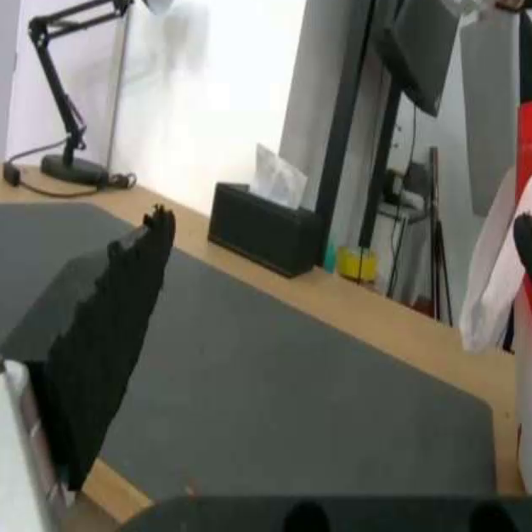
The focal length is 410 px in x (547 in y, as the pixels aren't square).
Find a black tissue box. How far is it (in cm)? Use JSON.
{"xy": [275, 235], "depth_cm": 80.4}
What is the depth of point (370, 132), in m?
1.433
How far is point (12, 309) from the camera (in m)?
0.421
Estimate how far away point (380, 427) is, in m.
0.442
